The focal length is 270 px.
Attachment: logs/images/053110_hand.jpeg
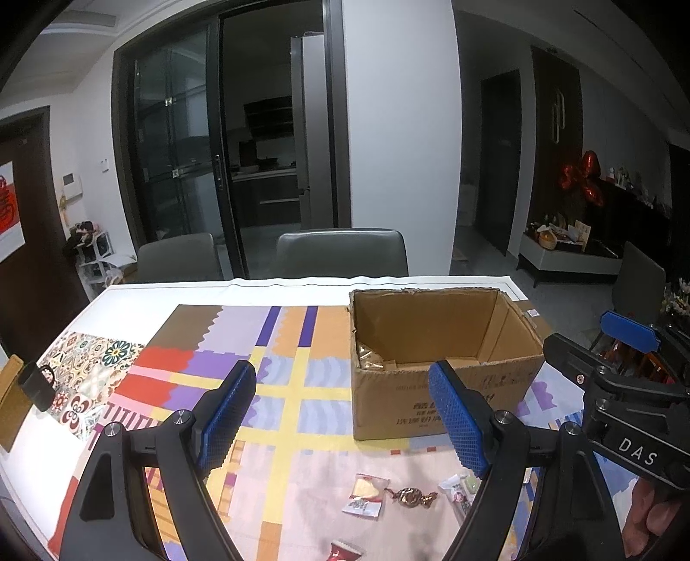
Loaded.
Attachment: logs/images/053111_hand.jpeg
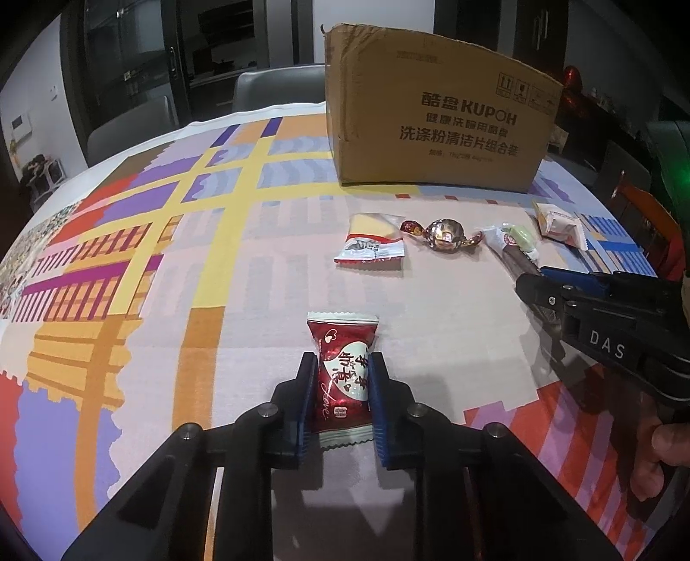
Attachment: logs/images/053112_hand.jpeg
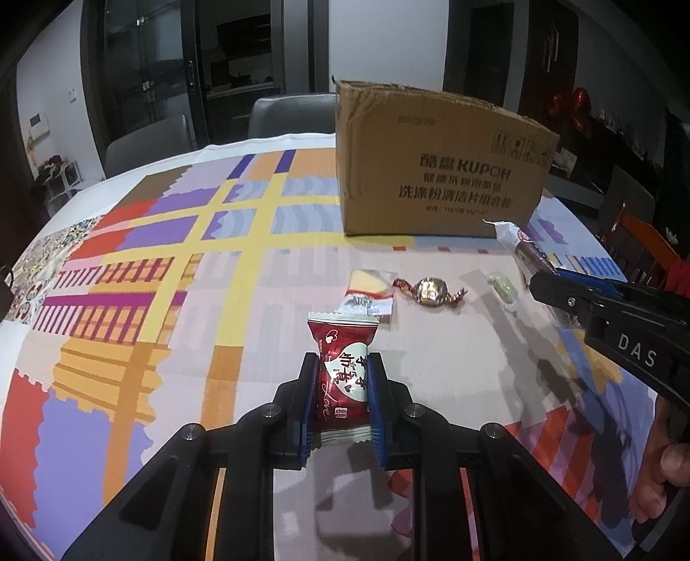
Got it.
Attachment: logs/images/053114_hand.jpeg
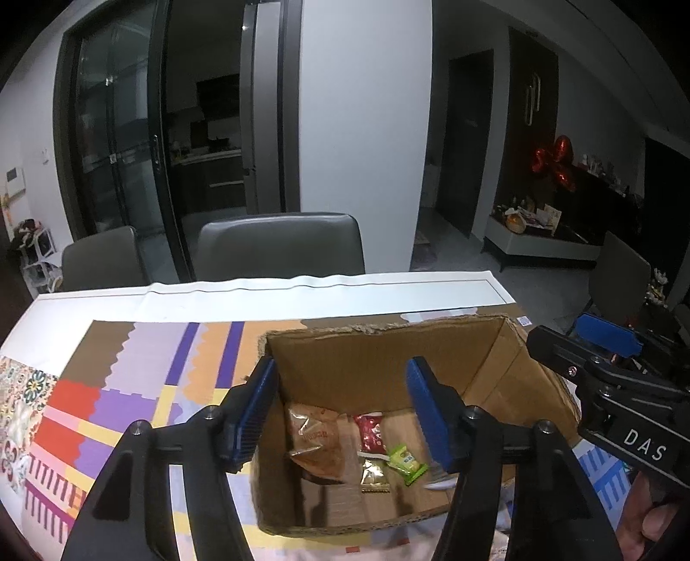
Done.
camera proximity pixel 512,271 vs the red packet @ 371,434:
The red packet @ 371,434.
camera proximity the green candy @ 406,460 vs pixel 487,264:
The green candy @ 406,460.
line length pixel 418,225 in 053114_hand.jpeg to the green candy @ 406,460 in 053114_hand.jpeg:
2.775 m.
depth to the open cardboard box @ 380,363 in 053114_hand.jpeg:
0.233 m.
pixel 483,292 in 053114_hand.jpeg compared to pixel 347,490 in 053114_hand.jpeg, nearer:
Pixel 347,490 in 053114_hand.jpeg.
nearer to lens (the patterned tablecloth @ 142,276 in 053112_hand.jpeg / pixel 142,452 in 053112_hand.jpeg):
Pixel 142,452 in 053112_hand.jpeg.
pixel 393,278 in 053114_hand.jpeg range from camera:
0.555 m.
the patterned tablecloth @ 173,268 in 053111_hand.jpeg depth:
0.172 m.
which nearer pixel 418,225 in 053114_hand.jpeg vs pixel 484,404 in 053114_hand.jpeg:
Pixel 484,404 in 053114_hand.jpeg.
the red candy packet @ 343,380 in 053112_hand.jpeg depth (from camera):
0.105 m.
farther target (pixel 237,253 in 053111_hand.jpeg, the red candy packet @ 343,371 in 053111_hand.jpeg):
Pixel 237,253 in 053111_hand.jpeg.
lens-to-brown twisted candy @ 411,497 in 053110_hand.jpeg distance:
0.233 m.
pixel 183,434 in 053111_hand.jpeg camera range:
0.062 m.
